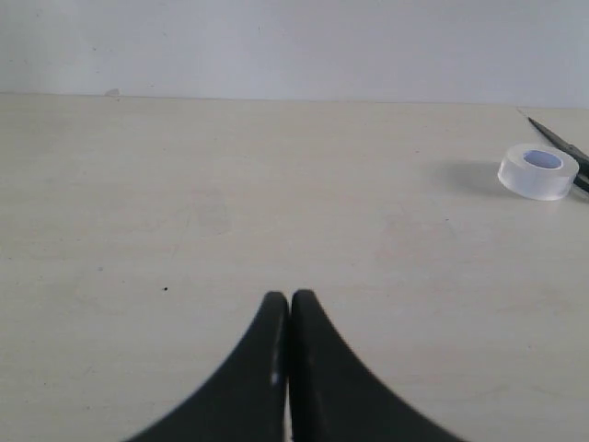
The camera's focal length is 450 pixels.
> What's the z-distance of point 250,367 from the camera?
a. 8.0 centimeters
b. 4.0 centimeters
a. 8.0 centimeters
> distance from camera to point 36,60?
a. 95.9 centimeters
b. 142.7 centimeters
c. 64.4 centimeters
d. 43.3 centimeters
c. 64.4 centimeters
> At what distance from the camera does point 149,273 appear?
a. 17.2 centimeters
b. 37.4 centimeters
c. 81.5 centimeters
b. 37.4 centimeters
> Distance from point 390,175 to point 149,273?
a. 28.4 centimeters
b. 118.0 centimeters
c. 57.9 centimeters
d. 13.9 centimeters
a. 28.4 centimeters
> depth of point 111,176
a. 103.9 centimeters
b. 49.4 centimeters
b. 49.4 centimeters
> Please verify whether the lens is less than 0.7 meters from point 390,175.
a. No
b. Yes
b. Yes
